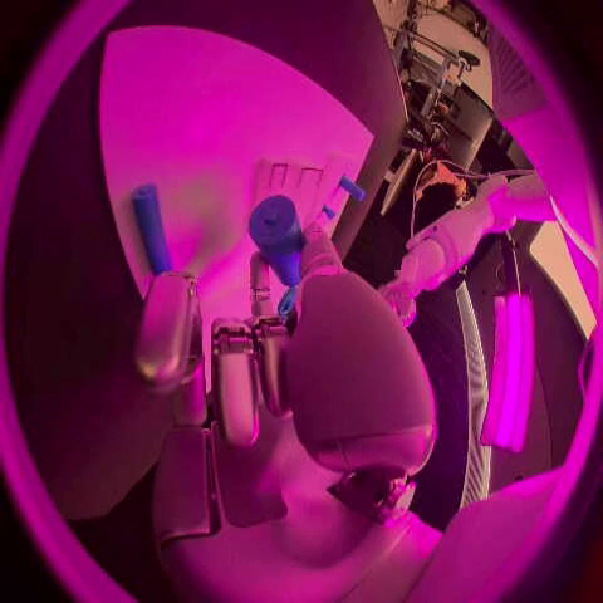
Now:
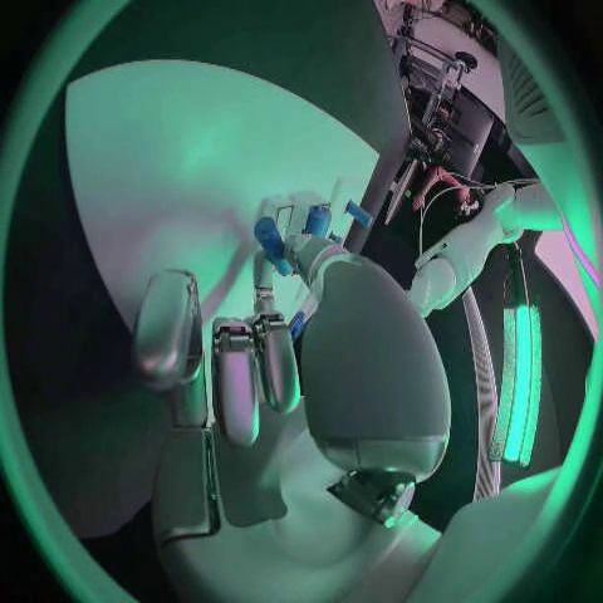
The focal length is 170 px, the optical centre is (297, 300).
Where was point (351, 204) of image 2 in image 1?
[345, 179]
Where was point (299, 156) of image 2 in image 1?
[297, 125]
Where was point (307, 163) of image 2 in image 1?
[304, 133]
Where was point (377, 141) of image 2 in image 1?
[372, 123]
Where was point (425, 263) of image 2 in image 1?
[415, 244]
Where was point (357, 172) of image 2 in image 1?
[351, 150]
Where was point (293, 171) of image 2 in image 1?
[291, 138]
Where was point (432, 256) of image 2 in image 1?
[423, 238]
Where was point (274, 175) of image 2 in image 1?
[274, 139]
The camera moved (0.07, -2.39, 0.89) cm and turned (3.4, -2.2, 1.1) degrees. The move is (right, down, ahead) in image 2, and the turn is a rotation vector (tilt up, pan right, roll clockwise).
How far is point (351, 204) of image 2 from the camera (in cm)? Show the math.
Same point in image 1: (345, 179)
Lens distortion: too large to triangulate
Depth ≈ 23.7 cm
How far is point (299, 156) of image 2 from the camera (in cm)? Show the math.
Same point in image 1: (297, 125)
Lens distortion: too large to triangulate
Depth ≈ 12.0 cm
